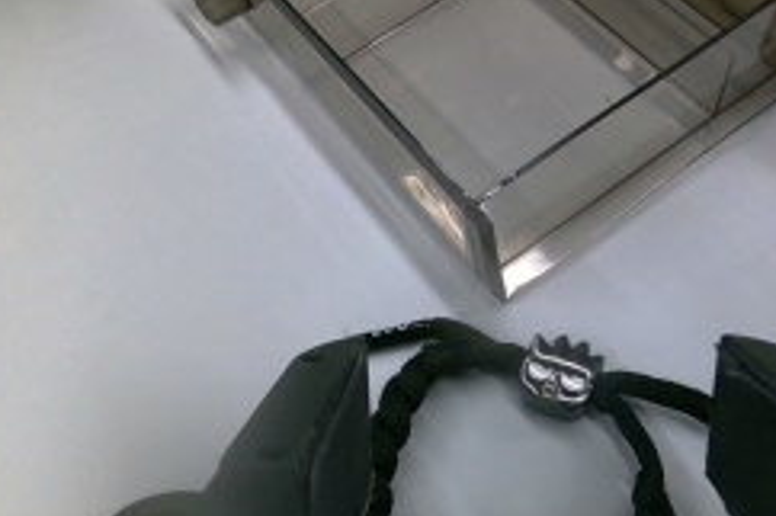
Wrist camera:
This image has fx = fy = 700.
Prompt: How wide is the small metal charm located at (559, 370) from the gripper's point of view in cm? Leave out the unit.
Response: 1.4

